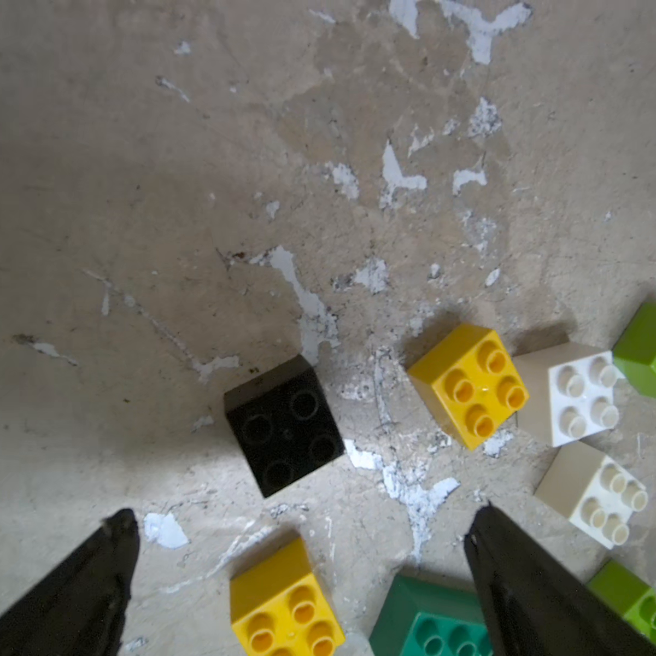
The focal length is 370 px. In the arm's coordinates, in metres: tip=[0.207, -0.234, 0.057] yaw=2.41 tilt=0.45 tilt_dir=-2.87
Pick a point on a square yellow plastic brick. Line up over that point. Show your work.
Square yellow plastic brick: pixel (471, 388)
Where the gripper would land: (291, 476)
Error right in the picture ≈ 0.066 m
Error up in the picture ≈ 0.024 m
Picture right, in the arm's axes = (cos(yaw), sin(yaw)) = (cos(2.41), sin(2.41)) = (-0.744, 0.668)
Picture up, in the arm's axes = (-sin(yaw), cos(yaw)) = (-0.668, -0.744)
Move = error right × picture right + error up × picture up = 0.066 × (-0.744, 0.668) + 0.024 × (-0.668, -0.744) = (-0.065, 0.026) m
Target = tip + move = (0.207, -0.234) + (-0.065, 0.026) = (0.142, -0.208) m
Distance to move = √((-0.065)² + 0.026²) = 0.070 m
Lined up already (within 0.02 m)? 0.070 ≥ 0.02, so no
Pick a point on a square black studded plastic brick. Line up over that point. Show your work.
Square black studded plastic brick: pixel (278, 413)
Where the gripper would land: (291, 476)
Error right in the picture ≈ -0.004 m
Error up in the picture ≈ 0.021 m
Picture right, in the arm's axes = (cos(yaw), sin(yaw)) = (cos(2.41), sin(2.41)) = (-0.744, 0.668)
Picture up, in the arm's axes = (-sin(yaw), cos(yaw)) = (-0.668, -0.744)
Move = error right × picture right + error up × picture up = -0.004 × (-0.744, 0.668) + 0.021 × (-0.668, -0.744) = (-0.011, -0.018) m
Target = tip + move = (0.207, -0.234) + (-0.011, -0.018) = (0.196, -0.252) m
Distance to move = √((-0.011)² + (-0.018)²) = 0.021 m
Lined up already (within 0.02 m)? 0.021 ≥ 0.02, so no
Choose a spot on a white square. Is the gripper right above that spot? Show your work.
White square: pixel (587, 488)
Where the gripper would land: (291, 476)
Error right in the picture ≈ 0.130 m
Error up in the picture ≈ -0.023 m
Picture right, in the arm's axes = (cos(yaw), sin(yaw)) = (cos(2.41), sin(2.41)) = (-0.744, 0.668)
Picture up, in the arm's axes = (-sin(yaw), cos(yaw)) = (-0.668, -0.744)
Move = error right × picture right + error up × picture up = 0.130 × (-0.744, 0.668) + (-0.023) × (-0.668, -0.744) = (-0.081, 0.104) m
Target = tip + move = (0.207, -0.234) + (-0.081, 0.104) = (0.126, -0.130) m
Distance to move = √((-0.081)² + 0.104²) = 0.132 m
Lined up (within 0.02 m)? 0.132 ≥ 0.02, so no
